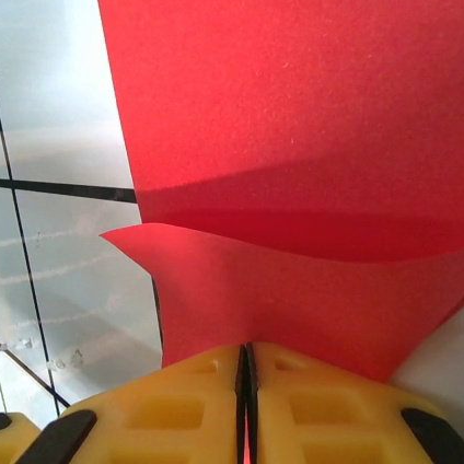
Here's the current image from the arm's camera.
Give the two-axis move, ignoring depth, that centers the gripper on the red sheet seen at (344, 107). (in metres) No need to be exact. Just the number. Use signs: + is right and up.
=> 0.01, 0.06
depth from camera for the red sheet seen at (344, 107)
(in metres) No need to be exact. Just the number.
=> 0.07
